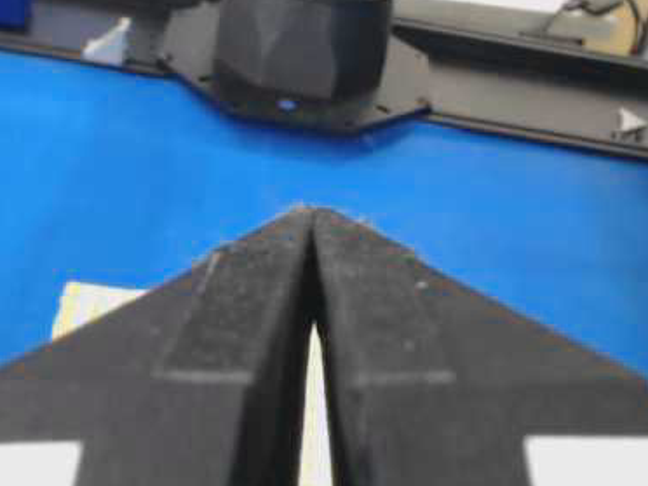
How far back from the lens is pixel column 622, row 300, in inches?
Looks like 24.4 in.
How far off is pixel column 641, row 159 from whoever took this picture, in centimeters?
That's 74.6 cm.
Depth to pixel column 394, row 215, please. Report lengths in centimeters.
About 65.5 cm from the camera.
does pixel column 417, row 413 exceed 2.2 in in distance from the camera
yes
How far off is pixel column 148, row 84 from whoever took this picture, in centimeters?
Its depth is about 73.4 cm.
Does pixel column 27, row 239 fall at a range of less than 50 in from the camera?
yes
